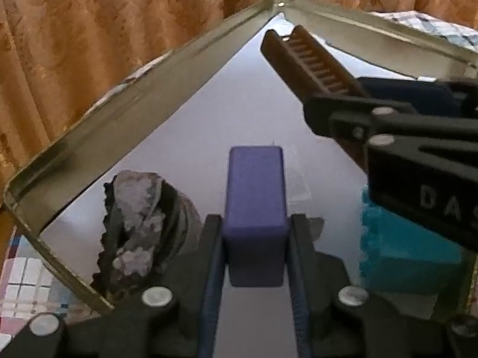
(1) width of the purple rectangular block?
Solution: 19 mm
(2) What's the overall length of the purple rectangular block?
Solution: 49 mm
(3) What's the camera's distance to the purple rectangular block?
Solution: 106 mm
